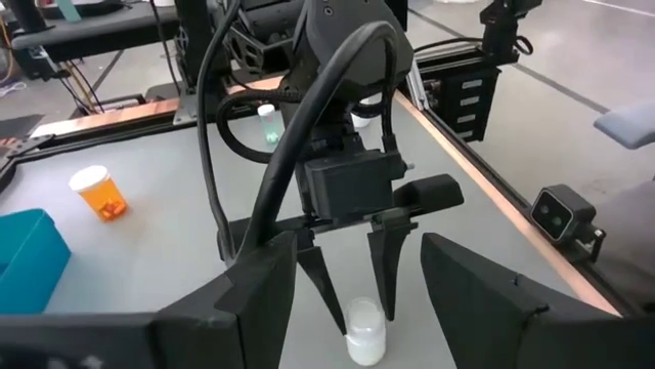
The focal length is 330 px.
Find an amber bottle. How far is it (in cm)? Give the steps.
Pixel: (100, 193)
Endpoints: (83, 169), (113, 218)
Span in pixels = sqrt((113 - 83)**2 + (218 - 169)**2) = 57 px
Real span ~ 7.5 cm
Distance = focal length * real span / span in pixels = 330 * 7.5 / 57 = 43.4 cm
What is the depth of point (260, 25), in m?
0.25
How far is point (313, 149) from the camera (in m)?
0.24
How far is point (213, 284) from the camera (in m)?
0.07
